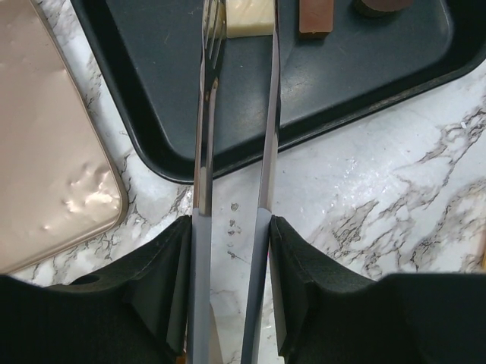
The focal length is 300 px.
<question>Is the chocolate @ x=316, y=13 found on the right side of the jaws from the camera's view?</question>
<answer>Yep.</answer>
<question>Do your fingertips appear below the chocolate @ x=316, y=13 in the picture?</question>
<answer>Yep.</answer>
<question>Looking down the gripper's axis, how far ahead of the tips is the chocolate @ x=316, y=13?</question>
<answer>Projected onto the approach axis, the distance from the fingertips to the chocolate @ x=316, y=13 comes to 12.2cm.</answer>
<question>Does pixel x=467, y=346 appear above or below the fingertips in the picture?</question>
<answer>Pixel x=467, y=346 appears below the fingertips in the picture.</answer>
